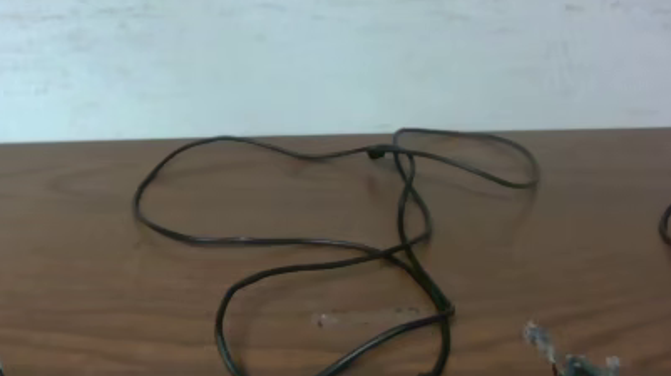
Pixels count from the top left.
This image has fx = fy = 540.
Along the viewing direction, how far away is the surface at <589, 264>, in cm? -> 41.8 centimetres.
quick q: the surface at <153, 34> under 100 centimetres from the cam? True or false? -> True.
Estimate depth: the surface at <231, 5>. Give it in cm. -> 54.7 centimetres.
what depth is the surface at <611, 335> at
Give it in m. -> 0.352 metres.
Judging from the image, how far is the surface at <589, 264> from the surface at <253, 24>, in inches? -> 14.8 inches.
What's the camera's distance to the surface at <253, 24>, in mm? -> 557 millimetres.
